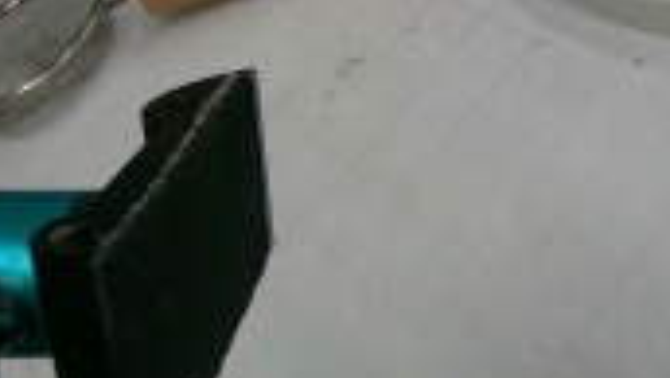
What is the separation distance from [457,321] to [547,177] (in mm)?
36

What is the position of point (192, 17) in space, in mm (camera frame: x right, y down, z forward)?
(-47, -58, 293)

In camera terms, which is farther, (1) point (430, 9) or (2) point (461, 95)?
(1) point (430, 9)

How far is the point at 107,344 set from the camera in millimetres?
73

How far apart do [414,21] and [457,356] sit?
0.099 meters

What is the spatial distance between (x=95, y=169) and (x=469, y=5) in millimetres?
127

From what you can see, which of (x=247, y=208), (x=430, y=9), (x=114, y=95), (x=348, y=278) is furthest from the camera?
(x=114, y=95)

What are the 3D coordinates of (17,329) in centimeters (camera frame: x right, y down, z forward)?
(-2.7, 1.2, 8.0)

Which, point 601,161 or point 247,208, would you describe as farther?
point 601,161

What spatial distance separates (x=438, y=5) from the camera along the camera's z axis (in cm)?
22.8

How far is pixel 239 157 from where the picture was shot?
0.331 ft

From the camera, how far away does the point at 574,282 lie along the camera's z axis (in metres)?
0.162

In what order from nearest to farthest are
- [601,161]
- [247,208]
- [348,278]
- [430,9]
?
[247,208] < [601,161] < [348,278] < [430,9]

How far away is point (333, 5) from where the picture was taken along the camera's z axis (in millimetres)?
254

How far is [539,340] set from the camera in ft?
0.526

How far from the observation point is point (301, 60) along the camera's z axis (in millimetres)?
248

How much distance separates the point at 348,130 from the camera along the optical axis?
0.724ft

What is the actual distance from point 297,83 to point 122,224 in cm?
17.1

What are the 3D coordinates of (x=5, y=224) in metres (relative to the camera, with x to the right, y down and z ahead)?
(-0.029, 0.003, 0.083)

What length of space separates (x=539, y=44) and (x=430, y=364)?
0.264 ft

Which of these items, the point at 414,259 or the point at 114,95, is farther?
the point at 114,95

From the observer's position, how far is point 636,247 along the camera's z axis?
15.8 centimetres

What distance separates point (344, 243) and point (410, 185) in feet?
0.066
